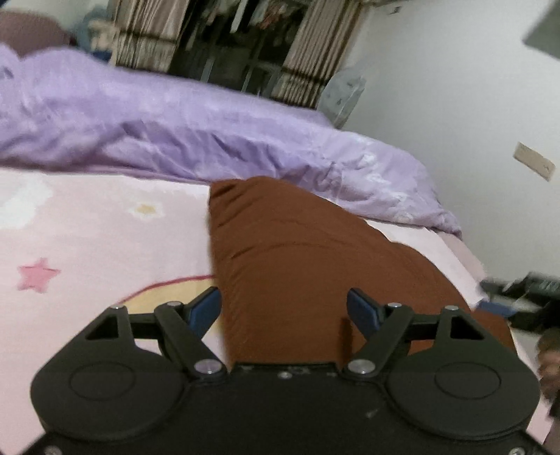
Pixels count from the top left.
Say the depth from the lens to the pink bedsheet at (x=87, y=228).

approx. 0.27 meters

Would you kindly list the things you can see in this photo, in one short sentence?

I can see a black gripper, a brown cloth-like item, a pale patterned bedsheet, a purple duvet, curtains at a window, and a wall switch.

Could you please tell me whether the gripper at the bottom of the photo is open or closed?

It looks open.

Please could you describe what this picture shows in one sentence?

A black gripper reaches over a bed where a smooth brown item lies on a pale patterned sheet, with a rumpled purple duvet and a curtained window behind it.

